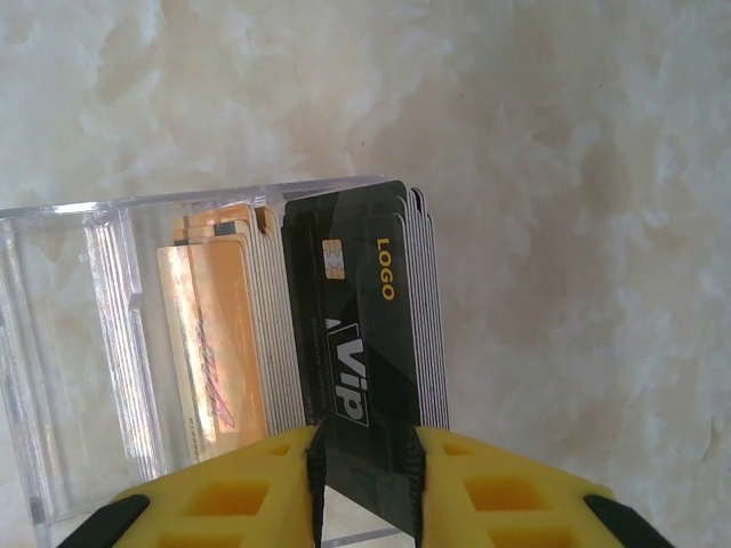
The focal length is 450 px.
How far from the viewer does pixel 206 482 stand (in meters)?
0.07

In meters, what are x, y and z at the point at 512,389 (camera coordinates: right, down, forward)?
(0.071, 0.054, 0.217)

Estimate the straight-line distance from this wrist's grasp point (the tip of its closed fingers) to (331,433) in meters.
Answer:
0.05

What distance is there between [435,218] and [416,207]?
0.09 meters

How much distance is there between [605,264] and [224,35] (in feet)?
0.67

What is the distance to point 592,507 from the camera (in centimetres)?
6.0

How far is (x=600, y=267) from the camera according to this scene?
0.23m

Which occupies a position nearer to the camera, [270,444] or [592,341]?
[270,444]

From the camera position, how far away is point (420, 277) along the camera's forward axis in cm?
10.6

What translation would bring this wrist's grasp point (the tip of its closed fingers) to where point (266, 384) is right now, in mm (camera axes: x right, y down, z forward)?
(-25, -10, 15)

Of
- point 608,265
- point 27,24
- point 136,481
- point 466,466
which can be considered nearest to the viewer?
point 466,466

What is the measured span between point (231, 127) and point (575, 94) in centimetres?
16.3

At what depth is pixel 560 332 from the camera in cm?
22.4

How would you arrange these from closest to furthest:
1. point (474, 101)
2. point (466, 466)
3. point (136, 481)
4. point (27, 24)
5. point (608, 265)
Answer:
point (466, 466) < point (27, 24) < point (136, 481) < point (474, 101) < point (608, 265)

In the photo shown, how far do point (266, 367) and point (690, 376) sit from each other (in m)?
0.27

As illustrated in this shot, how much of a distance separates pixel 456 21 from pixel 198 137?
12.0cm

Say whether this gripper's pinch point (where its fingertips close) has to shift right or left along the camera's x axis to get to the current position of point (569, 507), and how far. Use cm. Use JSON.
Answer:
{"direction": "right", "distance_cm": 2.7}

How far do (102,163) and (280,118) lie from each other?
0.06 m

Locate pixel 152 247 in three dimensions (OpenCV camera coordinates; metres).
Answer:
(-0.074, -0.011, 0.156)

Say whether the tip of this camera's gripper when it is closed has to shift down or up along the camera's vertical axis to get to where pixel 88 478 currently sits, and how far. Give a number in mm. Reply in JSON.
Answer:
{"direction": "down", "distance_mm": 35}

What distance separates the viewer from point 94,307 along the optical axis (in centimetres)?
15.2

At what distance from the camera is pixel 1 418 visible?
14.6 cm

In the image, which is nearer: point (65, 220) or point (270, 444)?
point (270, 444)

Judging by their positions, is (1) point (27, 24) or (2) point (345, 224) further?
(1) point (27, 24)

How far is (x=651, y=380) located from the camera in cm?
24.9

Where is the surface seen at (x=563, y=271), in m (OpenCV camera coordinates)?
(0.098, -0.004, 0.222)

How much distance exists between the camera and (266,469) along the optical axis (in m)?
0.07
